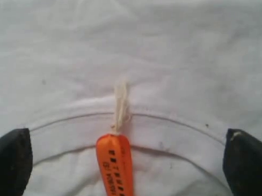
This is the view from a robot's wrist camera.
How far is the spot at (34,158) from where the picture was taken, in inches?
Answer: Approximately 6.1 in.
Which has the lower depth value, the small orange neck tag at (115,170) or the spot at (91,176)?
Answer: The small orange neck tag at (115,170).
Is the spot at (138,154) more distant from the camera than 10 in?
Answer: No.
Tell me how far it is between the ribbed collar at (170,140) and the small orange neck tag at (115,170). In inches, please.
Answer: Approximately 1.4 in.
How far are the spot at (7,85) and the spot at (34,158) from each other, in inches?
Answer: Approximately 1.7 in.
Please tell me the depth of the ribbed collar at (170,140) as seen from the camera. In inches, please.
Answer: Approximately 5.9 in.
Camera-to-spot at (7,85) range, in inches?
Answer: Approximately 5.8 in.
